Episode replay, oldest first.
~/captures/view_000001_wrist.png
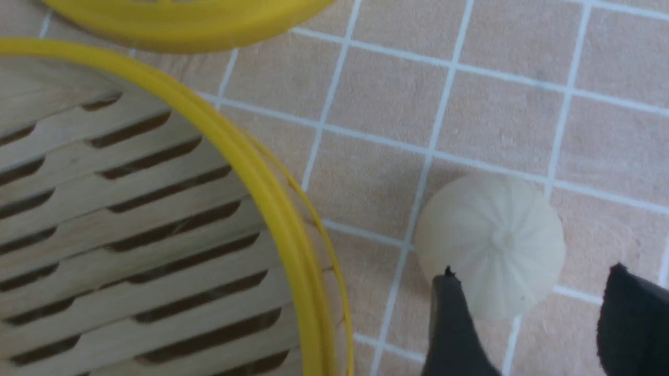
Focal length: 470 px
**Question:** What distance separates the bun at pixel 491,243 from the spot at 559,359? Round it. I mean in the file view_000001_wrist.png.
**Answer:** Around 2 inches, point to point.

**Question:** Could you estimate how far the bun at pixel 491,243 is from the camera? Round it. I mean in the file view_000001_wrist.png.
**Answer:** The depth is 6 inches.

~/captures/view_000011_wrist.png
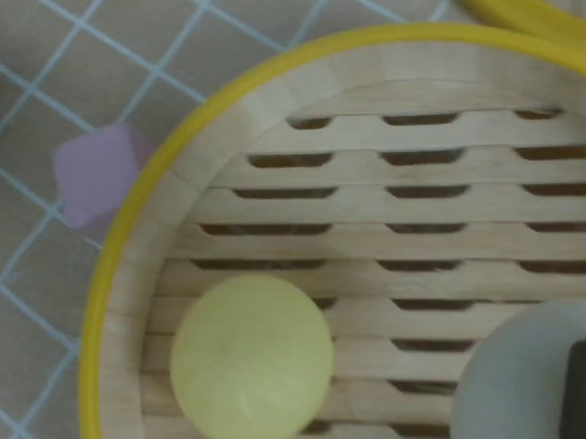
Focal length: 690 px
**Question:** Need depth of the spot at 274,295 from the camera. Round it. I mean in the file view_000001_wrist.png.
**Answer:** It's 6 inches away.

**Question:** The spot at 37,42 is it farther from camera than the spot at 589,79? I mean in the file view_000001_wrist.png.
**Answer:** no

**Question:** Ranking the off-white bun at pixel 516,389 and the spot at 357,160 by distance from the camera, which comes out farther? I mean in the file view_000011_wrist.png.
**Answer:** Looks like the spot at 357,160.

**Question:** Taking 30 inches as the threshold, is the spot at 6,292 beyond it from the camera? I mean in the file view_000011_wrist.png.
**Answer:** no

